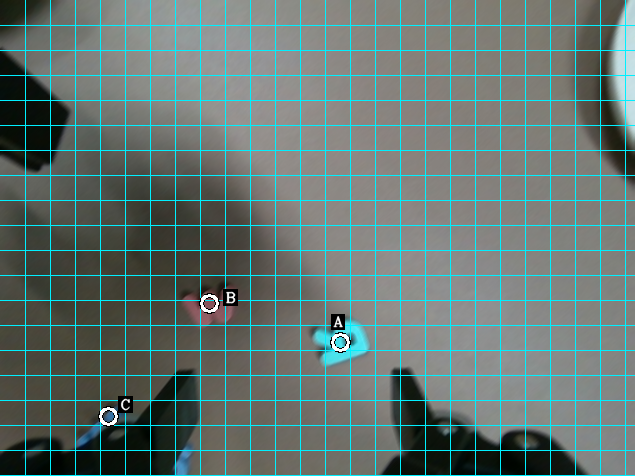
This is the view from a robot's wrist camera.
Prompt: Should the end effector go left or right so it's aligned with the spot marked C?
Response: left

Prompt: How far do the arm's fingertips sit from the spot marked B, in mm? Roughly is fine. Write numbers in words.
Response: one hundred twenty-seven millimetres

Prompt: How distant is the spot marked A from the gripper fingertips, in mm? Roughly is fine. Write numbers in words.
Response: one hundred ten millimetres

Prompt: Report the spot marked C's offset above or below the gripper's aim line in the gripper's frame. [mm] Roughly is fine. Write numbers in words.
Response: down by seventy-six millimetres

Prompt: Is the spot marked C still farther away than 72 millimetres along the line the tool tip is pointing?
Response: yes

